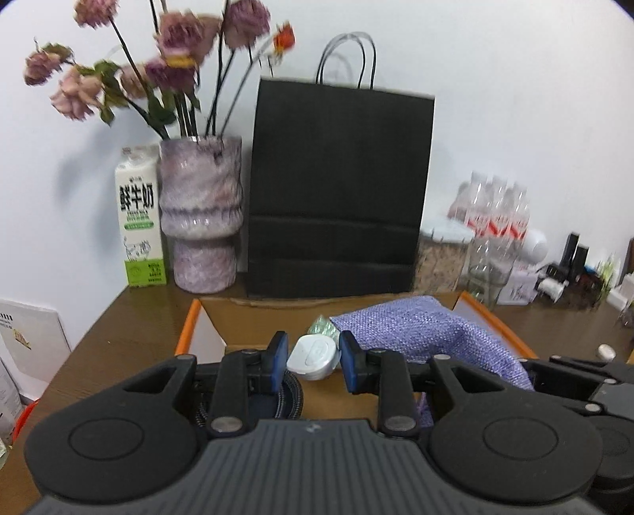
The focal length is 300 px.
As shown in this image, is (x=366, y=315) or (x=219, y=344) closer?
(x=366, y=315)

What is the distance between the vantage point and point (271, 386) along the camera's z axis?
3.69 inches

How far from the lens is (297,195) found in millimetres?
405

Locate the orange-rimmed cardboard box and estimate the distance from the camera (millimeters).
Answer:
(189, 329), 248 millimeters

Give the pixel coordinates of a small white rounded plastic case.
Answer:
(313,355)

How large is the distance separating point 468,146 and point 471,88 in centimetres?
12.2

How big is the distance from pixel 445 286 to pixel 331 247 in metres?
0.220

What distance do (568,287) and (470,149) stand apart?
1.505 feet

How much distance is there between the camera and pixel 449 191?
529 mm

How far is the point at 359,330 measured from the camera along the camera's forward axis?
6.89 inches

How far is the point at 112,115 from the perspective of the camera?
28.4 cm

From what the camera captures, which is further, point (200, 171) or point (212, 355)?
point (200, 171)

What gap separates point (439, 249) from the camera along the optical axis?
1.484 feet

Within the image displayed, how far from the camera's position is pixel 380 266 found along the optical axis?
1.477ft

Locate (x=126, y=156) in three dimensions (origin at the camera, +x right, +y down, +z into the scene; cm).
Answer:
(-30.2, -17.5, 38.2)

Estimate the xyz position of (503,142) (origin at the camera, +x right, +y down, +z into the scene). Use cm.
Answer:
(39.5, -25.8, 48.8)

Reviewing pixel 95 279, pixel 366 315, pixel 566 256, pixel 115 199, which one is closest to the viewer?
pixel 366 315

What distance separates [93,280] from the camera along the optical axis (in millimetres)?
544

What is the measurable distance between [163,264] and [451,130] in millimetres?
574
